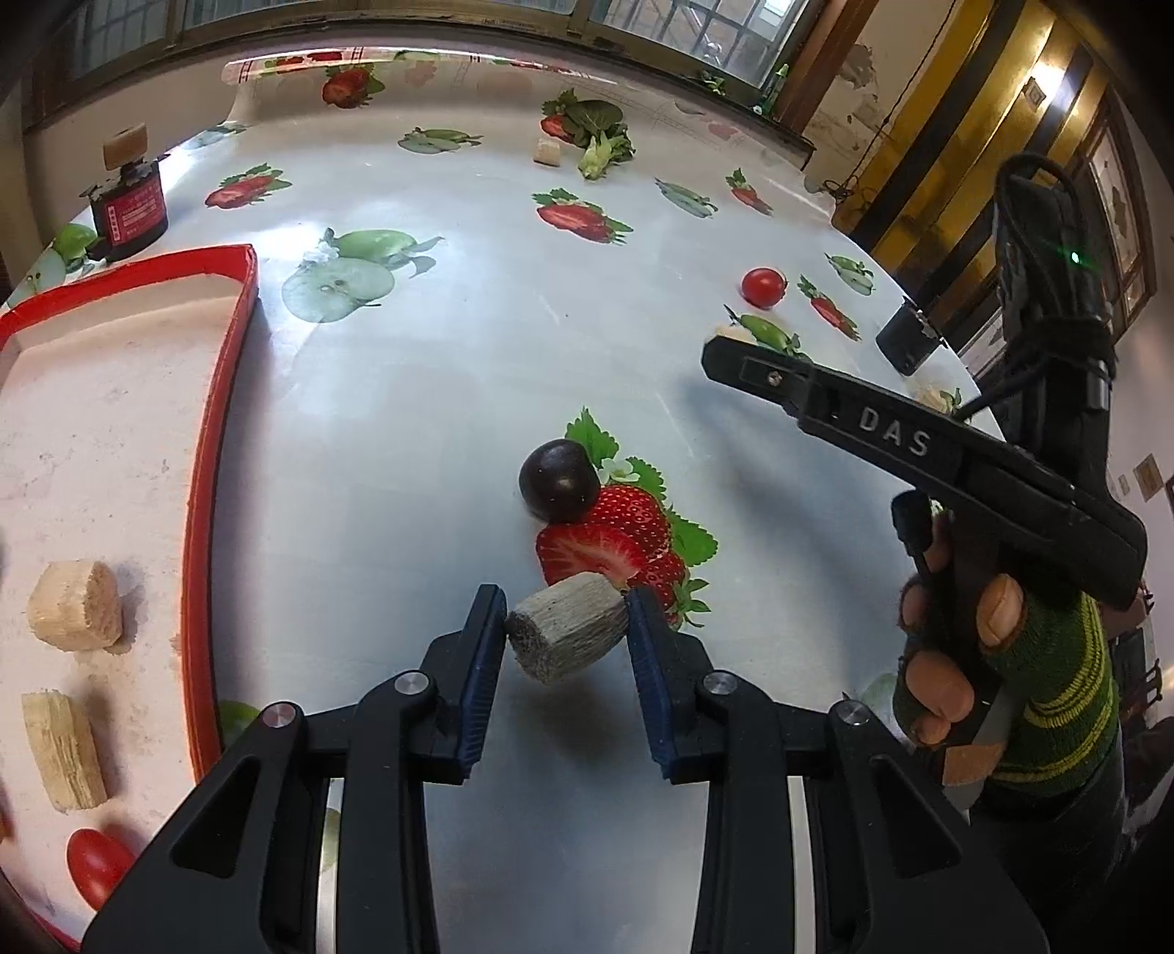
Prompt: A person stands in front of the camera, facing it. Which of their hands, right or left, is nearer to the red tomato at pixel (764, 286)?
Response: Left

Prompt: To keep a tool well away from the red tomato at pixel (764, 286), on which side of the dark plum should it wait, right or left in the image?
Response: Left

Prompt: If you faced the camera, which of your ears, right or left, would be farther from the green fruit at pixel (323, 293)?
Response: Left

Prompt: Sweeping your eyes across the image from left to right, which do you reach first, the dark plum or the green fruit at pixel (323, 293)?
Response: The green fruit

